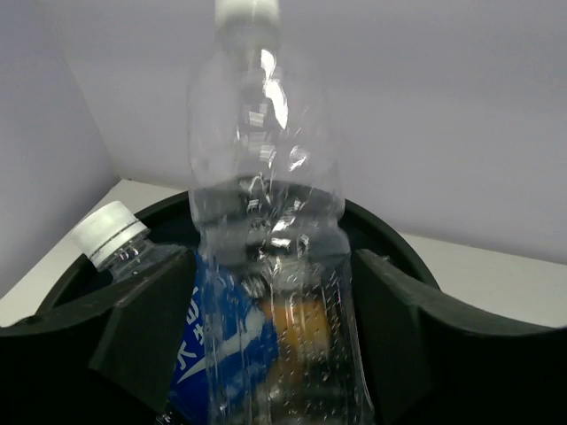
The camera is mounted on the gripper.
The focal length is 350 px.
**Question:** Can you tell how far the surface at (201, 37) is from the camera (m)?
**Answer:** 0.426 m

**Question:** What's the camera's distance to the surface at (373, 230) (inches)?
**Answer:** 7.7 in

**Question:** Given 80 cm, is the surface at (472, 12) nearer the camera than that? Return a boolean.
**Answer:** True

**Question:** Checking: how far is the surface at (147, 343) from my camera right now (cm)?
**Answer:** 10.1 cm

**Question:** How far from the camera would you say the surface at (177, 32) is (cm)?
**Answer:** 43.1 cm

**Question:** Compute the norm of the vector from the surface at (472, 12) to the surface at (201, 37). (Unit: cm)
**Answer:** 30.0 cm

